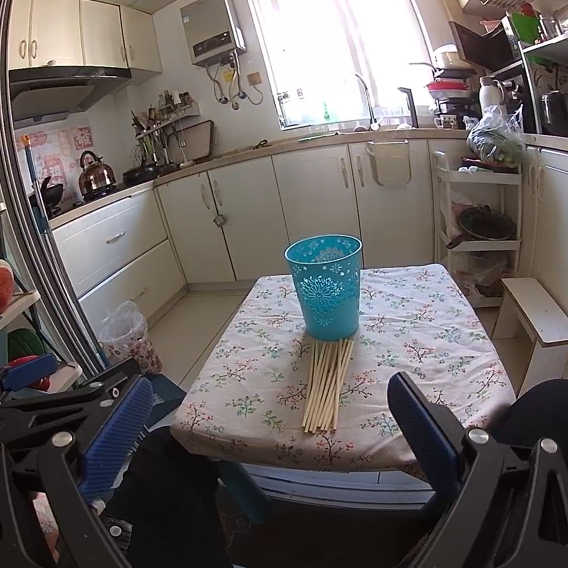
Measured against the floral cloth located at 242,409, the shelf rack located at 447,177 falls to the right in the image.
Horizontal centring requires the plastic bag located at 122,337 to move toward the right.
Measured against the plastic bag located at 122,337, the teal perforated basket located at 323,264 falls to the right in the image.
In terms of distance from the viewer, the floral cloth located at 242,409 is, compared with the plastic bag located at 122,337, closer.
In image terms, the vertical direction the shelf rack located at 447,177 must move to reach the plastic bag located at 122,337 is down.
